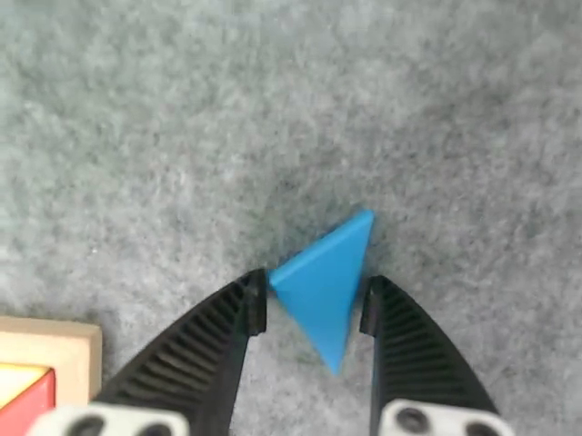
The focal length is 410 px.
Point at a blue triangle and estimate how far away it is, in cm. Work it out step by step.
Position in the image: (322, 272)
Edges: (268, 274), (356, 293)
Apparent size = sqrt((356 - 268)**2 + (293 - 274)**2) = 90 px
Real size ~ 2.6 cm
Distance from the camera = focal length * real size / apparent size = 410 * 2.6 / 90 = 11.8 cm
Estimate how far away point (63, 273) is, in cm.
12.2
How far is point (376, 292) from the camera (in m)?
0.11
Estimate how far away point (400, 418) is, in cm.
7.5
